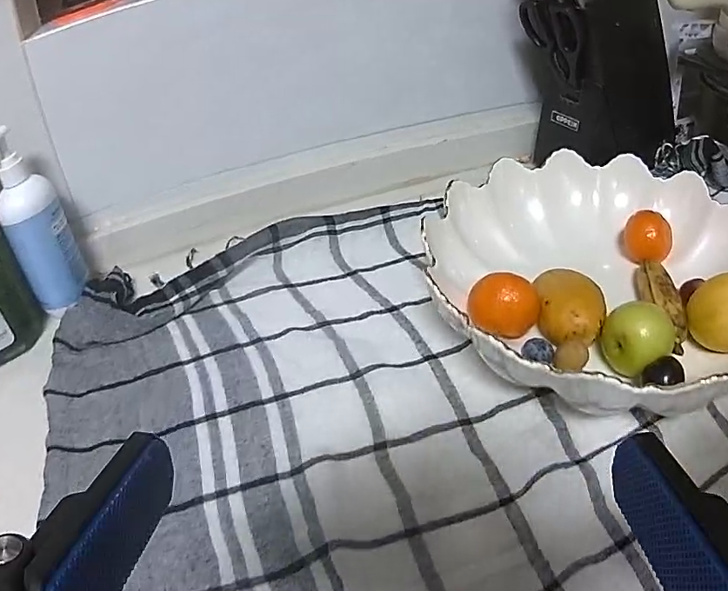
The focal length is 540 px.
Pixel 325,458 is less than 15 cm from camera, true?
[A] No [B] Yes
[A] No

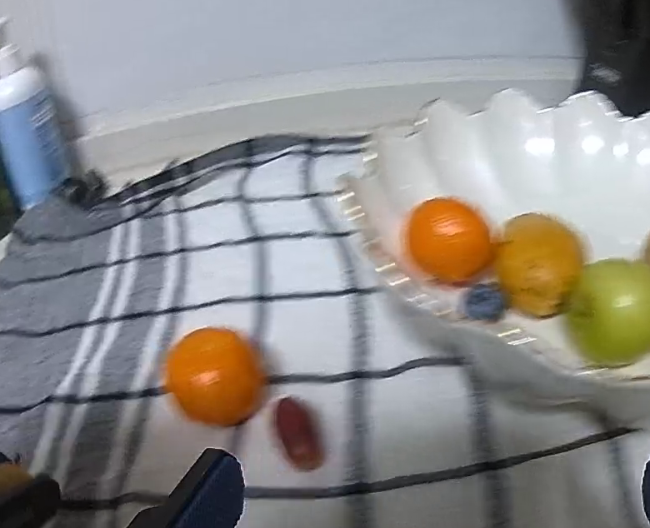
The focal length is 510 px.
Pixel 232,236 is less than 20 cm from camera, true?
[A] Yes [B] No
[B] No

